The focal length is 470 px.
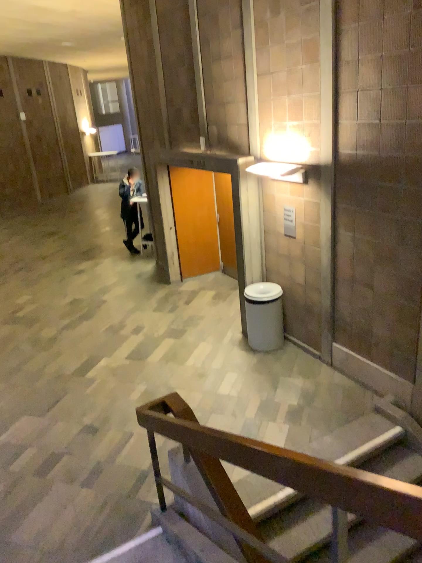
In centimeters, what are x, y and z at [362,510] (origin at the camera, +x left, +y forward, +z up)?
(-41, 125, -63)

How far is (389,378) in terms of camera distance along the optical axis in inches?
175

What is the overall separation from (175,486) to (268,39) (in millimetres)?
4170

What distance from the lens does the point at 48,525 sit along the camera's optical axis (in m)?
3.53

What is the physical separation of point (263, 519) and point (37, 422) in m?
2.58

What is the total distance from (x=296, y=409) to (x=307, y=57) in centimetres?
337

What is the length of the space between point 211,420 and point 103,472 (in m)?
1.10

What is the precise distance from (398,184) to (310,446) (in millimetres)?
2369

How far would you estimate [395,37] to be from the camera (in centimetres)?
355

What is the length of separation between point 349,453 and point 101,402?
99.4 inches

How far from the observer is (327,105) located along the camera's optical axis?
14.0 feet

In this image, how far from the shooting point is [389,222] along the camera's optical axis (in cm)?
404

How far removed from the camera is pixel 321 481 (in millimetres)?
1379

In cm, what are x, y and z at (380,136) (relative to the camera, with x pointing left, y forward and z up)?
(-142, 389, 116)

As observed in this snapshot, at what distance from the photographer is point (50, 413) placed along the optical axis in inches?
190

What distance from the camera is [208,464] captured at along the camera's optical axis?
2.61m

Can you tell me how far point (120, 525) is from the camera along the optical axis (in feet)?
11.3

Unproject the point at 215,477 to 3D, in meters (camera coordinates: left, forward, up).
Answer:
(-0.03, 2.61, -1.13)
